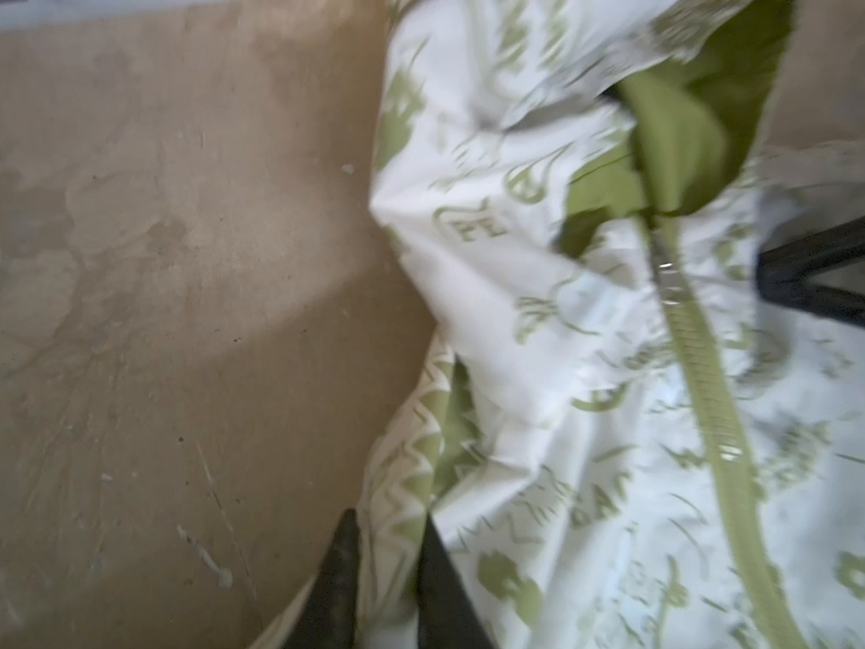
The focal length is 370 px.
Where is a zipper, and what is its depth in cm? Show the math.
Position in the image: (727, 447)
Edge pixels: (704, 449), (746, 436)
Size in the image = sqrt((746 - 704)**2 + (449 - 436)**2) = 44 px
True size ~ 1.8 cm
Depth = focal length * true size / size in the image = 370 * 1.8 / 44 = 15.1 cm
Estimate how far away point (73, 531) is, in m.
0.117
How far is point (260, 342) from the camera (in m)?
0.140
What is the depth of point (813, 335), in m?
0.171
